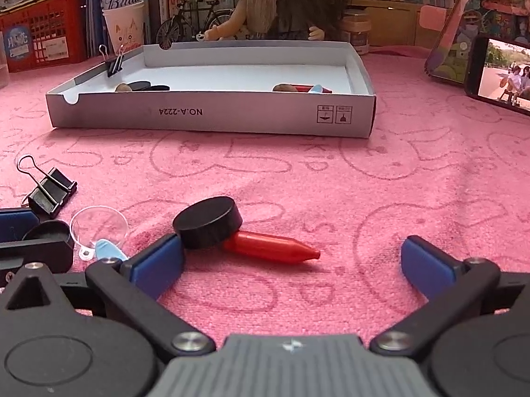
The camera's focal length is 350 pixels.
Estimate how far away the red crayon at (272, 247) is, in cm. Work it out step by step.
True span ~ 4.4 cm
Endpoints: (226, 240), (319, 256)
Apparent span = sqrt((319 - 226)**2 + (256 - 240)**2) = 94 px
Distance from the camera = focal length * true span / apparent span = 350 * 4.4 / 94 = 16.4 cm
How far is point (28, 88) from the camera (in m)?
0.439
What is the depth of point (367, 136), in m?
0.271
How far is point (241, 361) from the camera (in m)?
0.051
